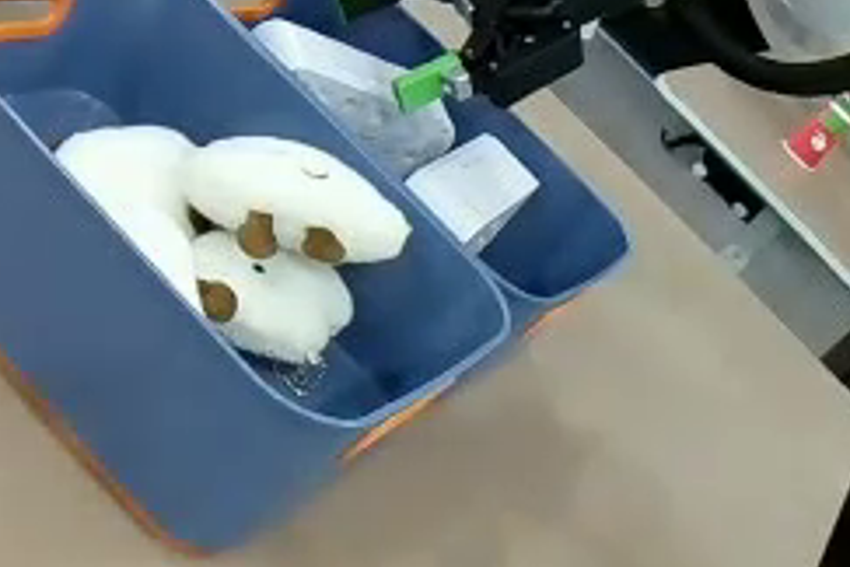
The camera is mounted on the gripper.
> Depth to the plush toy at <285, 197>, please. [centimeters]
53.4 centimeters
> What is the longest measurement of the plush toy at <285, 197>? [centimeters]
9.9 centimeters
